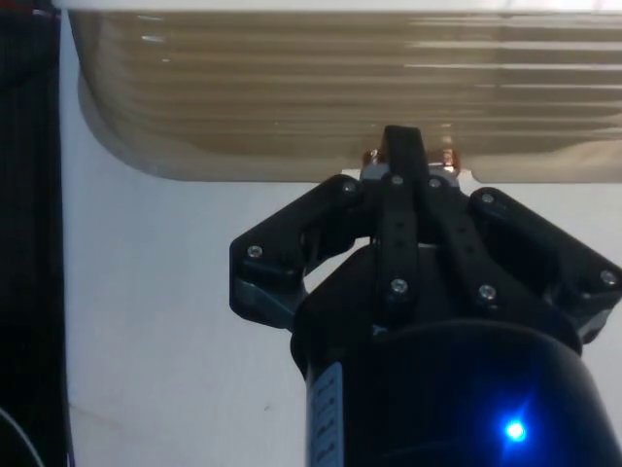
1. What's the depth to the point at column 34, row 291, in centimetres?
144 centimetres.
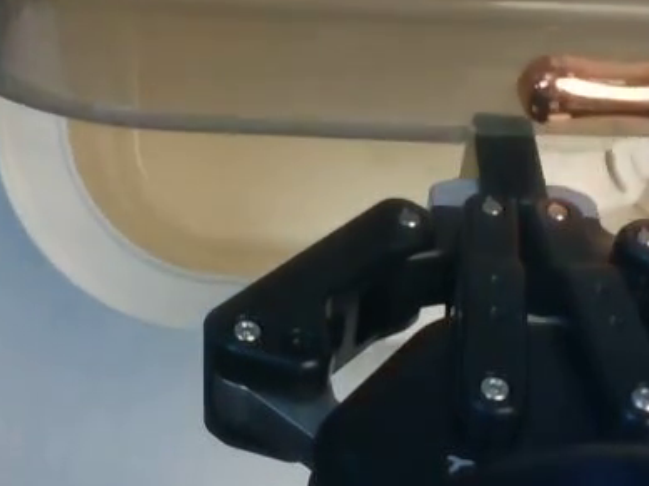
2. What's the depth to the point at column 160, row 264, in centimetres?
35 centimetres.
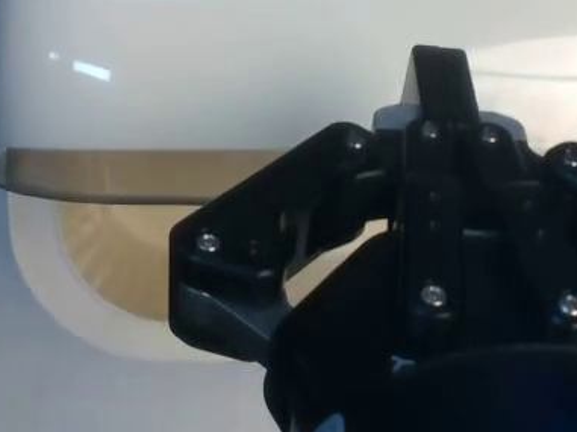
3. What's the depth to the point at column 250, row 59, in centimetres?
31 centimetres.
